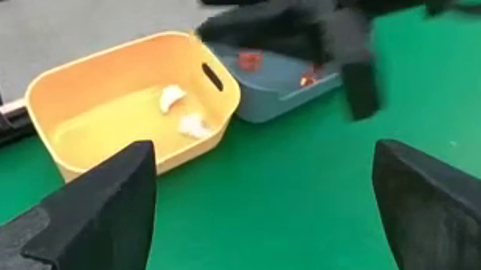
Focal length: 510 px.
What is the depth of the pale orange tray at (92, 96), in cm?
40.7
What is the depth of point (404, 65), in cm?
54.5
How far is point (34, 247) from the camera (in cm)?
6.1
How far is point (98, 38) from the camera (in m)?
1.695
